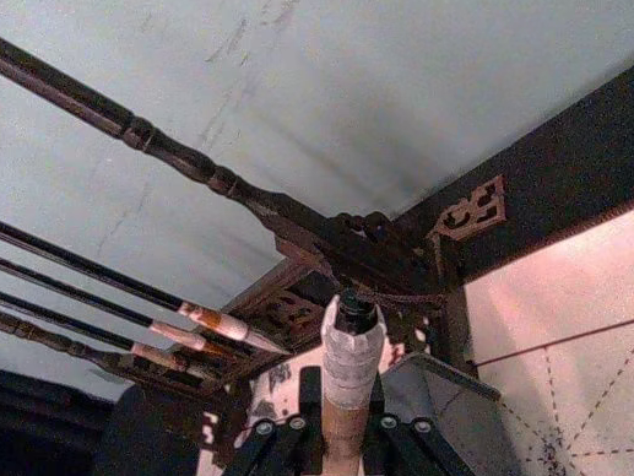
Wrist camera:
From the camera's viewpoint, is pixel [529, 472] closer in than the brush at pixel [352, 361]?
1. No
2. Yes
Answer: 1.
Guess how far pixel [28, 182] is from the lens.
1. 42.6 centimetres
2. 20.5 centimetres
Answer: 1.
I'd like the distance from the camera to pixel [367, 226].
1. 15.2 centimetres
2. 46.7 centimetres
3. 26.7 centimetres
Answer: 3.
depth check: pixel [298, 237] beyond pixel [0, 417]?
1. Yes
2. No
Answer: 2.
